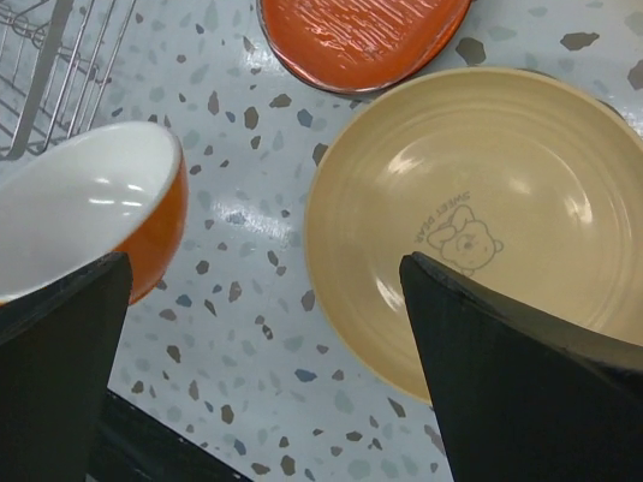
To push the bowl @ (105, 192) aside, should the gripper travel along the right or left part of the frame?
Left.
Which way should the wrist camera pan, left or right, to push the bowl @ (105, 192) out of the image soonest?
Right.
